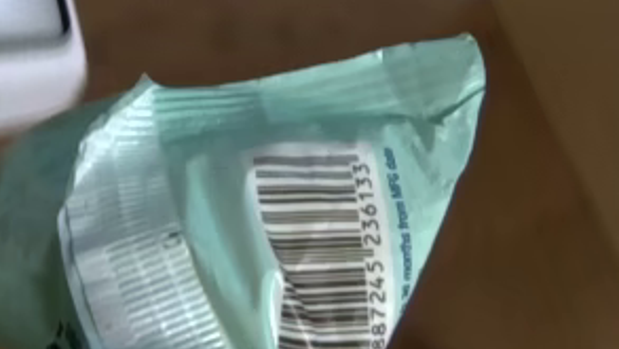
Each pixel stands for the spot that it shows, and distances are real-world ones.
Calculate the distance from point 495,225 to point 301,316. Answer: 75.3 centimeters
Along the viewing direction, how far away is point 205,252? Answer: 7.6 centimeters
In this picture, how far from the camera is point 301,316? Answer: 7.8 centimeters
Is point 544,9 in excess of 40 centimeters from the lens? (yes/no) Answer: yes
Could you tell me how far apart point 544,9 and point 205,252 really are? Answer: 99.9 centimeters
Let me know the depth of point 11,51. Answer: 40.6 centimeters
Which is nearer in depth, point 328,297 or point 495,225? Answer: point 328,297
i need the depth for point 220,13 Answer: 64.3 centimeters
